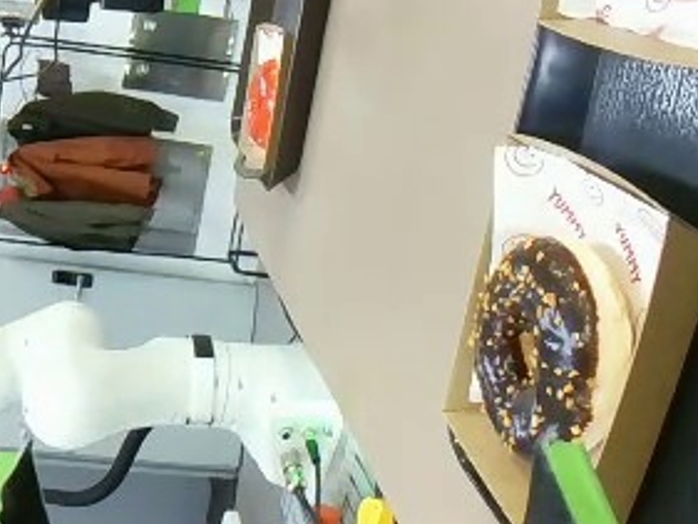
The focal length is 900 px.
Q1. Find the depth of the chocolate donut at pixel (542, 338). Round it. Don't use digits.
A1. thirty-five centimetres

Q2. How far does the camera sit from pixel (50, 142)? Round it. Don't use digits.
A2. three hundred eighty-five centimetres

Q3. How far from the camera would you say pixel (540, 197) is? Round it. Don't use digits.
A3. thirty-seven centimetres

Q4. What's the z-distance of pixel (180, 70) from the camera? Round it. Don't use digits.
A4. three hundred ninety-six centimetres

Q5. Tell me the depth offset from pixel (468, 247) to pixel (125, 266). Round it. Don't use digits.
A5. three hundred eighty-nine centimetres

